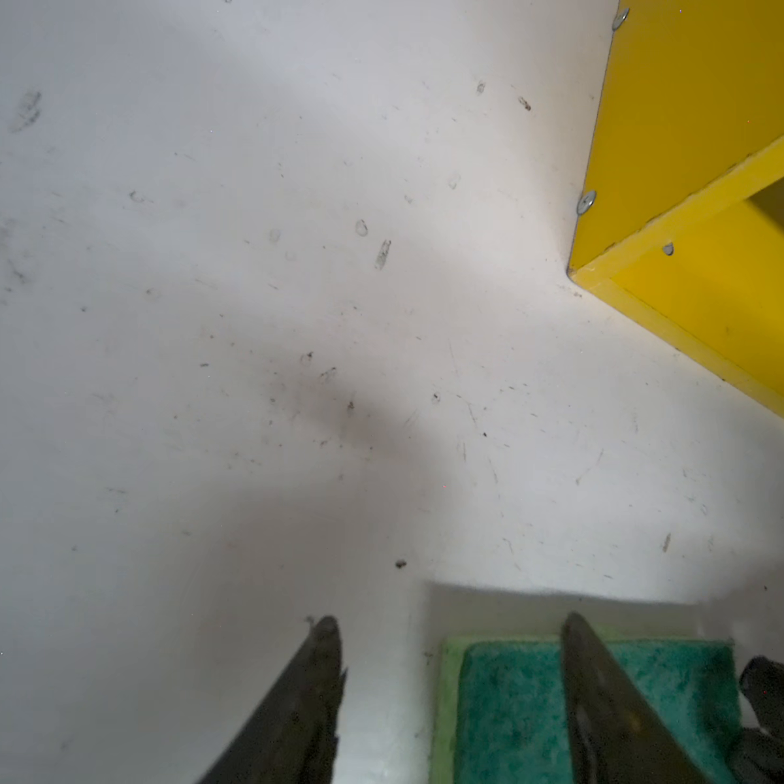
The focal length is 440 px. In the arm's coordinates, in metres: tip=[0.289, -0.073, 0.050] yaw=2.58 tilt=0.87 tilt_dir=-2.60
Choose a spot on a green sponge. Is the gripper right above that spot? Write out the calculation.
Green sponge: pixel (501, 736)
Where the gripper would land: (385, 602)
Error right in the image ≈ 0.028 m
Error up in the image ≈ -0.031 m
Image right, in the arm's axes = (cos(yaw), sin(yaw)) = (cos(2.58), sin(2.58)) = (-0.846, 0.533)
Image up, in the arm's axes = (-sin(yaw), cos(yaw)) = (-0.533, -0.846)
Move = error right · image right + error up · image up = 0.028 · (-0.846, 0.533) + (-0.031) · (-0.533, -0.846) = (-0.007, 0.041) m
Goal = tip + move = (0.289, -0.073) + (-0.007, 0.041) = (0.282, -0.032) m
Length of the move = √((-0.007)² + 0.041²) = 0.042 m
Lined up (within 0.02 m)? 0.042 ≥ 0.02, so no
